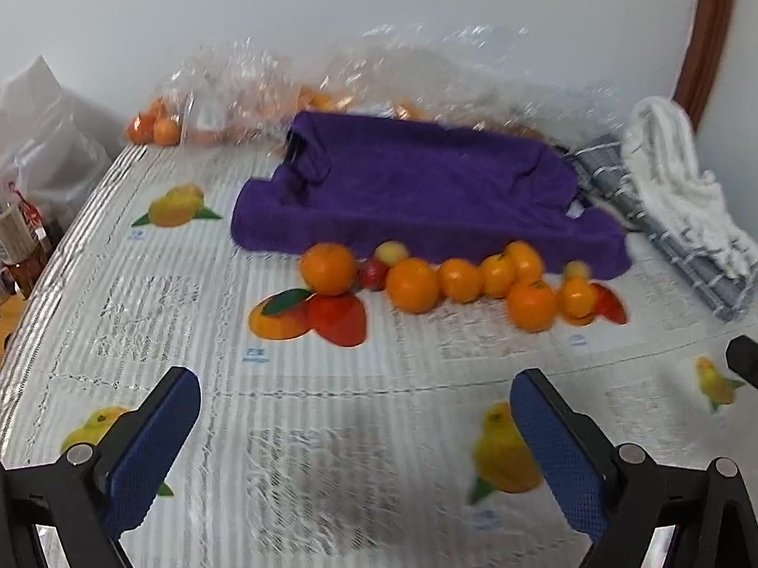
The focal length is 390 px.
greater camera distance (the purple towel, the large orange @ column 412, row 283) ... purple towel
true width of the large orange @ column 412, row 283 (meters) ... 0.037
